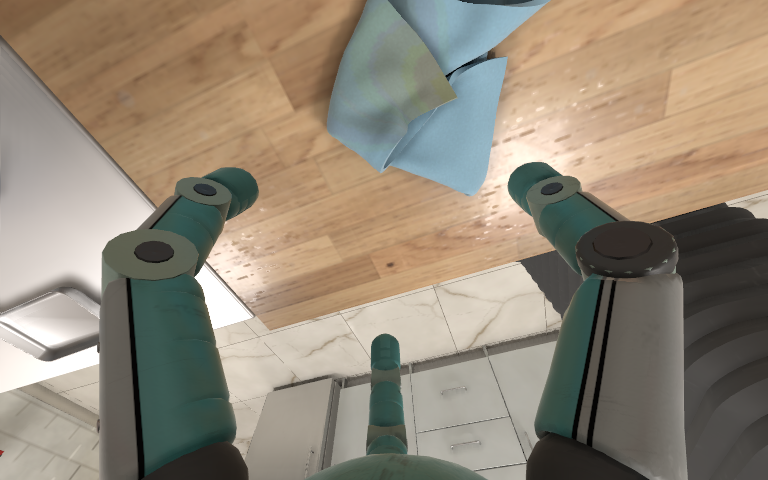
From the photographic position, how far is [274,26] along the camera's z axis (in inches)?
8.32

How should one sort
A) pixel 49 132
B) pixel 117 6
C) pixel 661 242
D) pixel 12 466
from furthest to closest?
pixel 12 466 → pixel 49 132 → pixel 117 6 → pixel 661 242

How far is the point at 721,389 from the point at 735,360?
0.041m

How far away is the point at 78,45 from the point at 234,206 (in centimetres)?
26.4

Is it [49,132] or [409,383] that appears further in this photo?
[409,383]

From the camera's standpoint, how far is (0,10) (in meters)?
0.205

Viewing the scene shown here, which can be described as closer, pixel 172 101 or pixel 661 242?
pixel 661 242

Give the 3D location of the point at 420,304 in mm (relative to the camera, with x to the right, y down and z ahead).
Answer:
(222, 393, 1642)

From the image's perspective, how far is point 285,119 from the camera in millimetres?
247

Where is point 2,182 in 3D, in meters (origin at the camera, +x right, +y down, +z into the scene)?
(-0.405, -0.061, 0.286)

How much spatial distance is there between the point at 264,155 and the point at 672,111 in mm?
383

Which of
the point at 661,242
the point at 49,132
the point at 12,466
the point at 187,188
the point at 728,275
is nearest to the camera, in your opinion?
the point at 661,242

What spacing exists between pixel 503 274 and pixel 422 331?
2.093 feet

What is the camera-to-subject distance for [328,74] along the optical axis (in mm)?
229

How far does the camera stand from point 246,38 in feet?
0.706

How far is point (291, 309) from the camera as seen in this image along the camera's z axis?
1.238 ft

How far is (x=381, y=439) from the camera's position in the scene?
115mm

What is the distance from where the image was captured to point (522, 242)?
32.1cm

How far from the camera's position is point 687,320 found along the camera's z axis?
38.7 centimetres

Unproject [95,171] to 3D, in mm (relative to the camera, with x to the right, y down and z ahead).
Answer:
(-301, -71, 281)

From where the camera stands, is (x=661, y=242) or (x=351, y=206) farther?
(x=351, y=206)

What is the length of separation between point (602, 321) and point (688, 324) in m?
0.526

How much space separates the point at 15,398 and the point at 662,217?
11.731 feet
